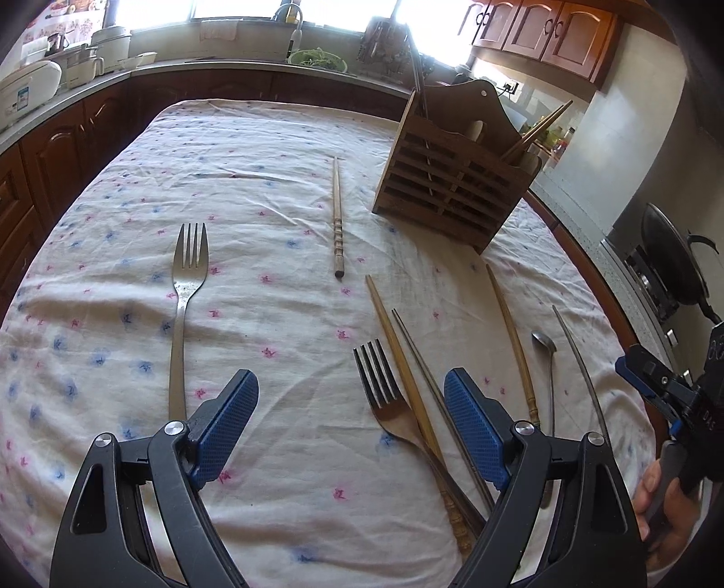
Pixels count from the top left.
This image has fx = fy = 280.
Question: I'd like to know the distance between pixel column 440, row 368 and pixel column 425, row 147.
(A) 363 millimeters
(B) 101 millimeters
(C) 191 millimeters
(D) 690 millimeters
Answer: (C) 191 millimeters

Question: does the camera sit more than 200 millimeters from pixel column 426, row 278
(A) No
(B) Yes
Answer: (B) Yes

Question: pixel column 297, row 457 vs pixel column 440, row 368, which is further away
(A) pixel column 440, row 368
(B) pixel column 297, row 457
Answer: (A) pixel column 440, row 368

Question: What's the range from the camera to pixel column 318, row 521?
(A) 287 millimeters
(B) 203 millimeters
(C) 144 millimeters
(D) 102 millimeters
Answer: (D) 102 millimeters

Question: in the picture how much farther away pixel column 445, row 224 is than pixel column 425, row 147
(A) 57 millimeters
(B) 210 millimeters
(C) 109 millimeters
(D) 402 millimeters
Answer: (A) 57 millimeters

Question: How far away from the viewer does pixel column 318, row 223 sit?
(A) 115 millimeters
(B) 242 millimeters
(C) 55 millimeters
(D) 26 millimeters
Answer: (B) 242 millimeters

